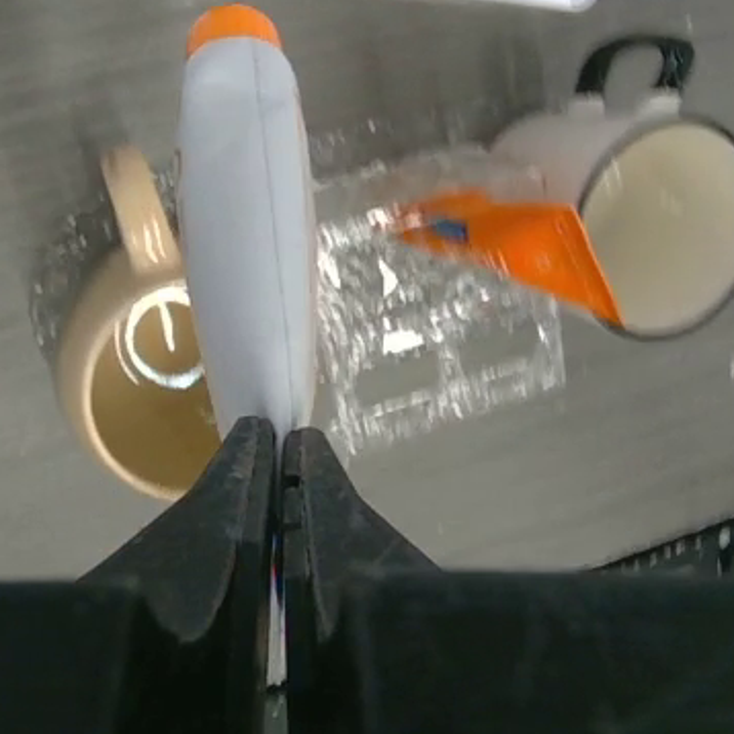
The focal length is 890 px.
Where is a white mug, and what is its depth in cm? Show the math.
Pixel: (655, 173)
Edges: (578, 80), (730, 296)
Size in the image = sqrt((730 - 578)^2 + (296 - 80)^2) = 264 px
Actual size ≈ 11.6 cm
Depth = focal length * actual size / size in the image = 890 * 11.6 / 264 = 39.1 cm
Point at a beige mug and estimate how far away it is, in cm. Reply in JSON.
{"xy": [111, 370], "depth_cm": 32.2}
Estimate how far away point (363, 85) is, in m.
0.404
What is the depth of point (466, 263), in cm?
33.9
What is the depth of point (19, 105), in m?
0.366
